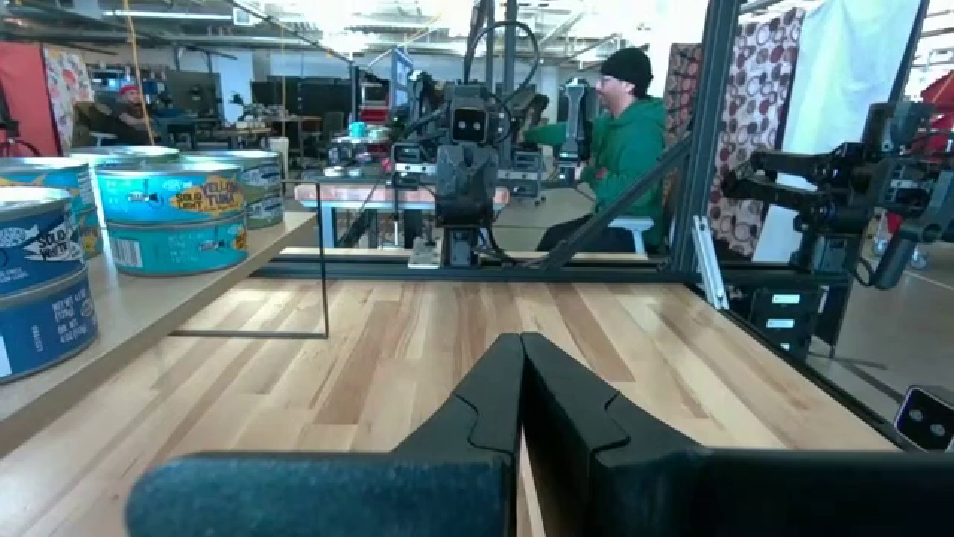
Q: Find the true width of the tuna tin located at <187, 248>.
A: about 3.2 centimeters
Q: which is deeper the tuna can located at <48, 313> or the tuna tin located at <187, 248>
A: the tuna tin
